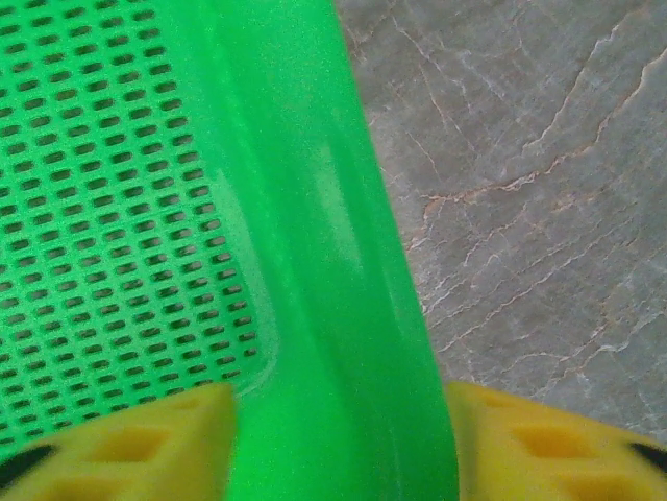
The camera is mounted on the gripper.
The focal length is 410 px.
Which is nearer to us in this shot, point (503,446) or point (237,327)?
Point (503,446)

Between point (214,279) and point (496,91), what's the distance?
13.4 cm

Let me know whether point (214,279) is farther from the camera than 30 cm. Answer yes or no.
No

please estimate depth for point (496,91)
15.9 cm

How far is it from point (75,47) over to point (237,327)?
11.9 cm

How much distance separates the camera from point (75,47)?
14.7 cm

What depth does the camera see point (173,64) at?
15.2 cm

